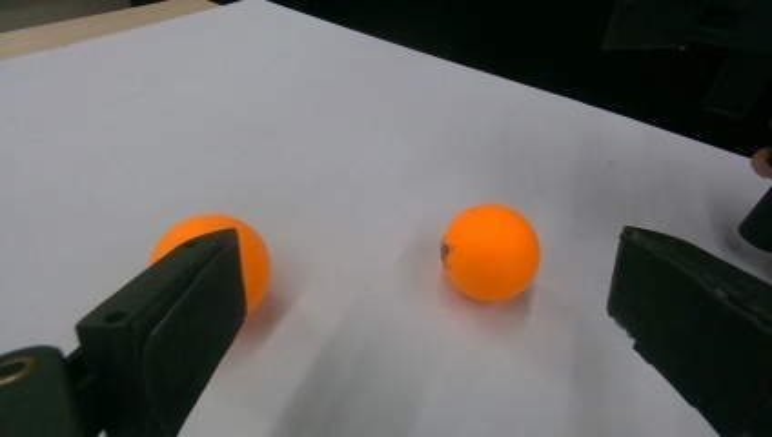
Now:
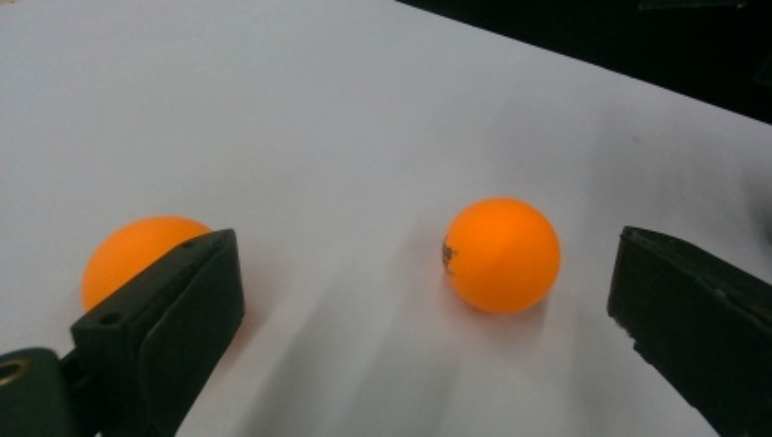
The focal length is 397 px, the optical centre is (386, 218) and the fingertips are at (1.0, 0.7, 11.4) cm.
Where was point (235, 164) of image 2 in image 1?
[267, 176]
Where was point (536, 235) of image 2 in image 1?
[520, 235]
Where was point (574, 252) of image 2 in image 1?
[555, 253]
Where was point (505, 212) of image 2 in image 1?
[494, 215]
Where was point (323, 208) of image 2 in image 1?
[339, 214]
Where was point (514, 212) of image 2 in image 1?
[502, 216]
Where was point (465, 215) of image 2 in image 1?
[460, 218]
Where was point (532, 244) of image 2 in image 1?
[517, 243]
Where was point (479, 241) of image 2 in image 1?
[472, 239]
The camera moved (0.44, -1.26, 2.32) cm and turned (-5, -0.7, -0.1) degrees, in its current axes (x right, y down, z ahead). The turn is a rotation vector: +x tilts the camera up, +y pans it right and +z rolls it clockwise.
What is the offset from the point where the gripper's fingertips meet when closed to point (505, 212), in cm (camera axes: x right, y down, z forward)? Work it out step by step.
Same point in image 1: (494, 215)
Lens distortion: small
With the camera's turn undone = (494, 215) rotated by (5, 0.7, 0.1) degrees = (500, 180)
Parallax in y = 180 - 212 = -32 px
Pixels from centre = 180 - 218 = -38 px
Depth = (focal length * move down - pixels from centre * move ahead) / parallax = (397 * (-1.26) - (-38) * 2.32) / (-32) = (-500.22 - (-88.16)) / (-32) = -412.06 / (-32) = 12.9 cm
Right of the camera = (x - centre x) * depth / focal length = (505 - 386) * 12.9 / 397 = 3.9 cm
Down from the camera = (y - centre y) * depth / focal length = (212 - 218) * 12.9 / 397 = -0.2 cm
From the fingertips = (right, down, depth) - fingertips = (3.9, -0.2, 12.9) - (1.0, 0.7, 11.4) = (2.9, -0.9, 1.5) cm
Between the fingers? no
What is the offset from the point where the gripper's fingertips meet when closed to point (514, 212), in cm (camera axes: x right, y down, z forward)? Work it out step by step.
Same point in image 1: (502, 216)
Lens distortion: small
With the camera's turn undone = (502, 216) rotated by (5, 0.7, 0.1) degrees = (508, 181)
Parallax in y = 181 - 212 = -31 px
Pixels from centre = 181 - 218 = -37 px
Depth = (focal length * move down - pixels from centre * move ahead) / parallax = (397 * (-1.26) - (-37) * 2.32) / (-31) = (-500.22 - (-85.84)) / (-31) = -414.38 / (-31) = 13.4 cm
Right of the camera = (x - centre x) * depth / focal length = (514 - 386) * 13.4 / 397 = 4.3 cm
Down from the camera = (y - centre y) * depth / focal length = (212 - 218) * 13.4 / 397 = -0.2 cm
From the fingertips = (right, down, depth) - fingertips = (4.3, -0.2, 13.4) - (1.0, 0.7, 11.4) = (3.3, -0.9, 2.0) cm
Between the fingers? no
